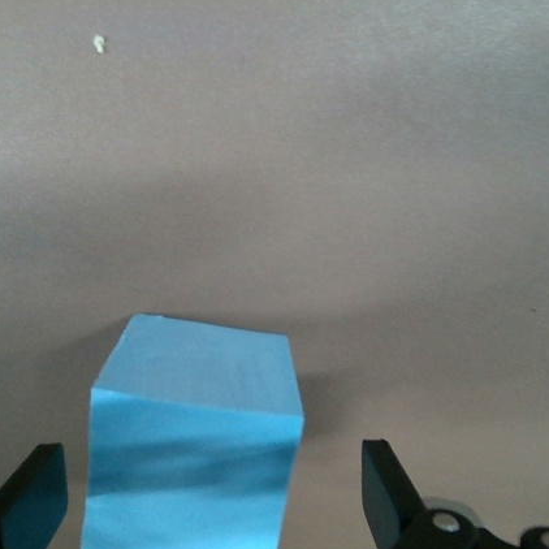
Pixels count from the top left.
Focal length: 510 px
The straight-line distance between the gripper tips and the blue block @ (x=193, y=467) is 23 mm.
